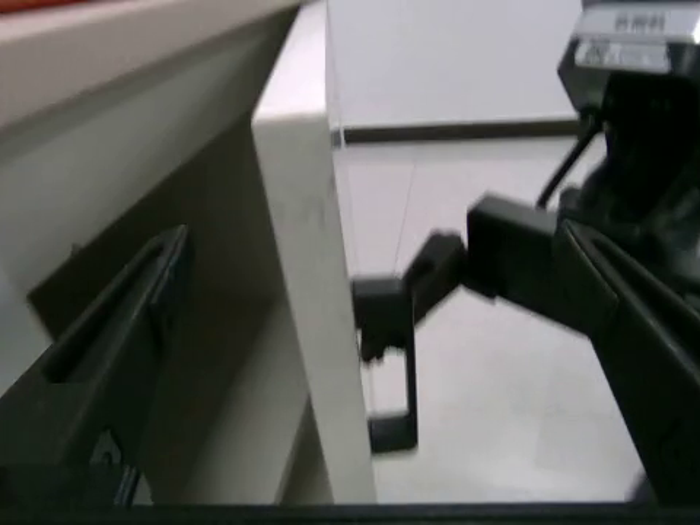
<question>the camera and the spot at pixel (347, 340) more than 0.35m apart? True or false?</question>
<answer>False</answer>
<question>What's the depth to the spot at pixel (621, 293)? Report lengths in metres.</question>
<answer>0.099m</answer>
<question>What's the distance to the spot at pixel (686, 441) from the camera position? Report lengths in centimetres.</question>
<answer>8.2cm</answer>
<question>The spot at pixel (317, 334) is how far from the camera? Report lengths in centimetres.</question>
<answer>14.3cm</answer>
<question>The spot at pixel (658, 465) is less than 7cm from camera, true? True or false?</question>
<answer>False</answer>
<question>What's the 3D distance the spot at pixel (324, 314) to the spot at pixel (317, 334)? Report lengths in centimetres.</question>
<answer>0.8cm</answer>
